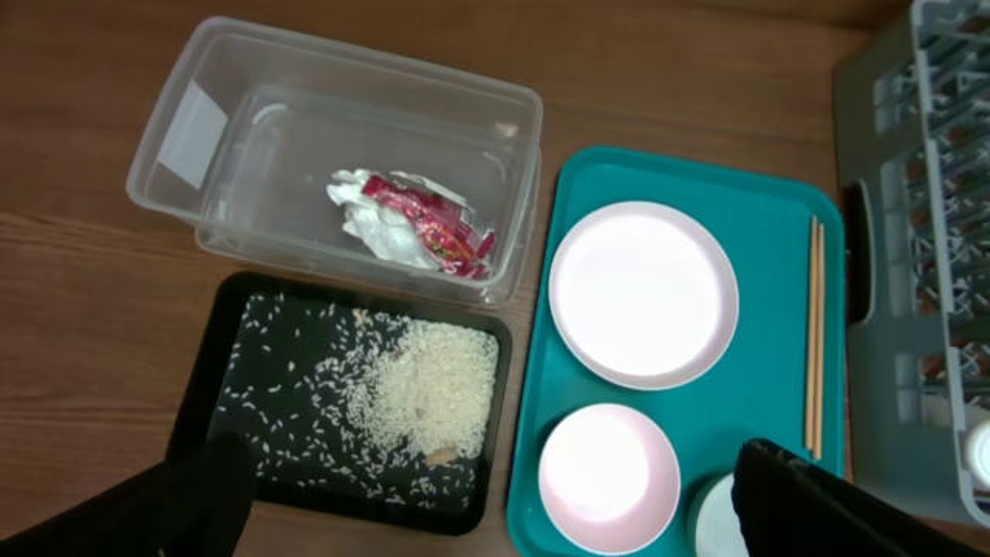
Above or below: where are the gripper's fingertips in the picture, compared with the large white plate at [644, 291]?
below
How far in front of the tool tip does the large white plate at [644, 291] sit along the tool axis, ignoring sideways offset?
37.4 cm
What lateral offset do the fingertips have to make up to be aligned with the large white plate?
right: 14.5 cm
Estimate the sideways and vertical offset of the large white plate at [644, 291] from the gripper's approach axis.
right: 14.5 cm, down: 15.8 cm
